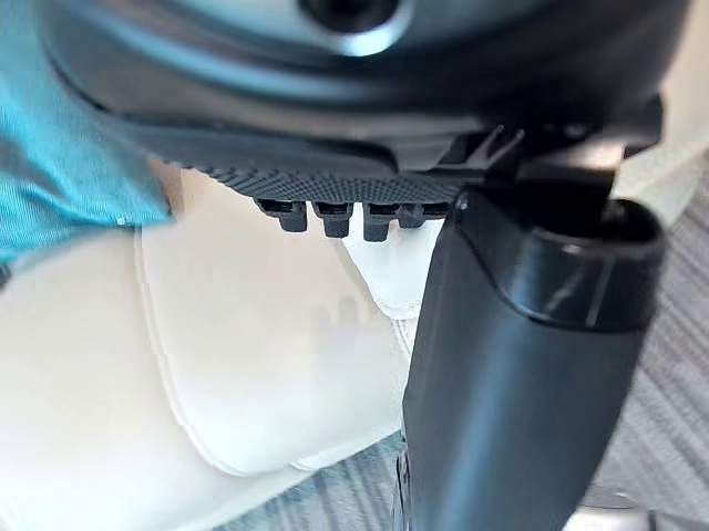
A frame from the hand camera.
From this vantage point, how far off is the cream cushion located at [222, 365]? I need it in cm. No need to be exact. 27
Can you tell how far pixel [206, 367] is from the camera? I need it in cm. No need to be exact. 27
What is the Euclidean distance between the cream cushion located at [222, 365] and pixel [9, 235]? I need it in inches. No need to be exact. 9
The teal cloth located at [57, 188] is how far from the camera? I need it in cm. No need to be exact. 29
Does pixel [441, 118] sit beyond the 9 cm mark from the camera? No
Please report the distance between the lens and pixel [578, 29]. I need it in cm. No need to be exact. 4
